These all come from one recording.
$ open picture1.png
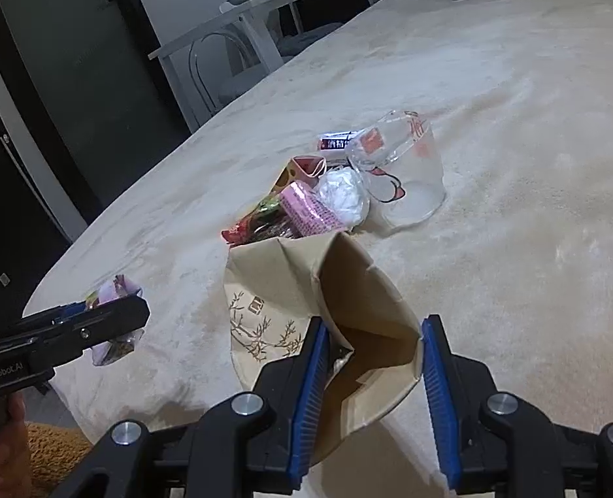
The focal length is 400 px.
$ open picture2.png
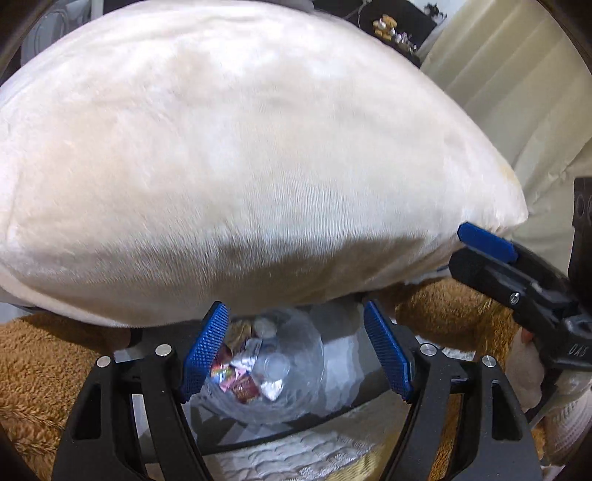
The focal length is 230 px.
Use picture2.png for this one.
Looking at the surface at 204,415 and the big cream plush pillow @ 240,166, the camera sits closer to the big cream plush pillow @ 240,166.
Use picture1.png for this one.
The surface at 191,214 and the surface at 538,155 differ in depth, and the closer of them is the surface at 538,155.
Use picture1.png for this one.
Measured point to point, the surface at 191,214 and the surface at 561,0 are 100 cm apart.
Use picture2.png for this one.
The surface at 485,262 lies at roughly 8 cm from the camera.
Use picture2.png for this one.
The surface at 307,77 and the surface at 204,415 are 63 cm apart.
